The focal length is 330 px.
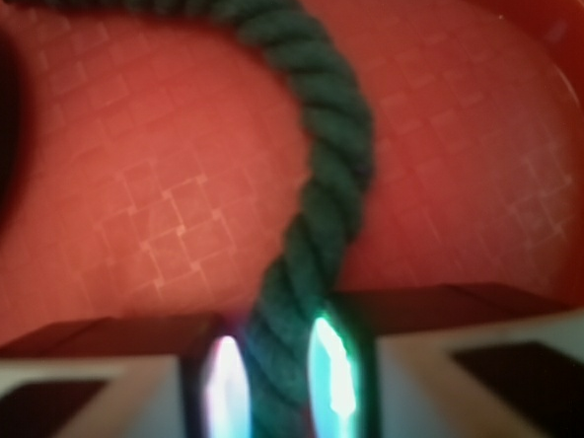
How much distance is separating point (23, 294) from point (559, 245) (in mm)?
113

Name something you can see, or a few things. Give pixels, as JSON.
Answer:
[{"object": "green rope", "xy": [322, 207]}]

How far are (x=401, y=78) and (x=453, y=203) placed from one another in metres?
0.029

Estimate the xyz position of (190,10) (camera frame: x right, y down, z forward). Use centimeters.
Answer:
(-2.3, -4.7, 7.0)

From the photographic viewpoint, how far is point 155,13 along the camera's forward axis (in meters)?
0.072

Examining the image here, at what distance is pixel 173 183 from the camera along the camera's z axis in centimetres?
6.6

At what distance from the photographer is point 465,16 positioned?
0.071 meters

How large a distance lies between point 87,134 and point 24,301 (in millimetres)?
38

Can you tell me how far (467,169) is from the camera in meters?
0.067

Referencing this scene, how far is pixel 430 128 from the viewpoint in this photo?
0.222ft

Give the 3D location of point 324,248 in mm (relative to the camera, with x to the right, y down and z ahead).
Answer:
(6, 6, 63)

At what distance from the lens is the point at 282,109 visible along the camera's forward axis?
6.8 centimetres

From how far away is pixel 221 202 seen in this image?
0.066 metres

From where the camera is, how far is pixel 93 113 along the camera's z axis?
0.225 feet
